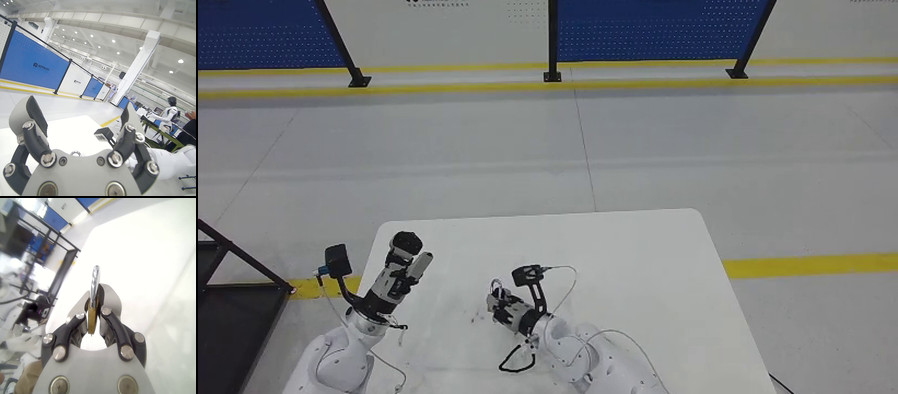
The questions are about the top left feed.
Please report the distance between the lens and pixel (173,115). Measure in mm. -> 2279 millimeters
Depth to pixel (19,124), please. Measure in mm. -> 93 millimeters
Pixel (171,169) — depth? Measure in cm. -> 42.5 centimeters
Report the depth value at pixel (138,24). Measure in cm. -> 473.9 centimeters
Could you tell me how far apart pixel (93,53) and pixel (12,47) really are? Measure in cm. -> 787.9 centimeters
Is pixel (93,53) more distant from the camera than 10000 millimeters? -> no
